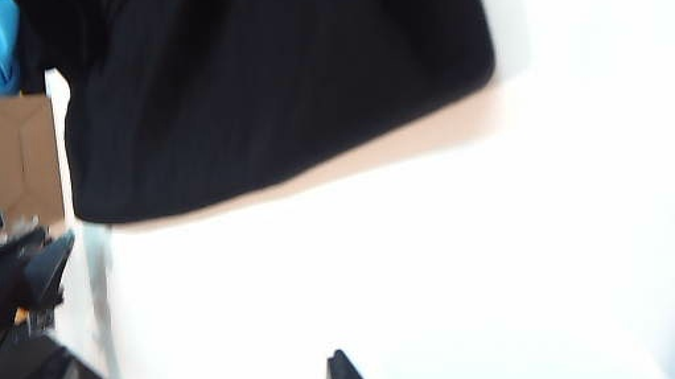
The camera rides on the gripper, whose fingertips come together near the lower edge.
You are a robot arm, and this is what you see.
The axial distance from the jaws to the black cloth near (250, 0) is 6 in.
